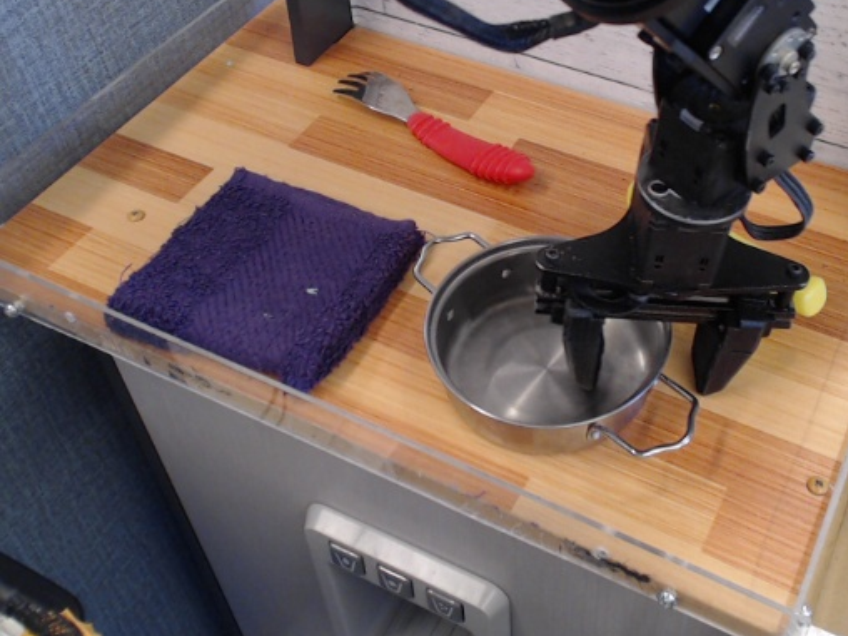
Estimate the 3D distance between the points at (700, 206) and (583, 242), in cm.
6.3
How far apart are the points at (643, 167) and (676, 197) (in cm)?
1.8
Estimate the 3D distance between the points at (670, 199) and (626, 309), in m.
0.068
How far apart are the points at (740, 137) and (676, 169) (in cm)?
2.7
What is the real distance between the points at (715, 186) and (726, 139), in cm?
2.0
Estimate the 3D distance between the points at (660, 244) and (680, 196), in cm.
2.3
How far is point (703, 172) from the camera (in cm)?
33.0
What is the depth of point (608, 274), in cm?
37.9
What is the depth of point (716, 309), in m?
0.396
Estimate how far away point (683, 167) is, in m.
0.337
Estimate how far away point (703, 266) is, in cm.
36.8
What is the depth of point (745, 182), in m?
0.333
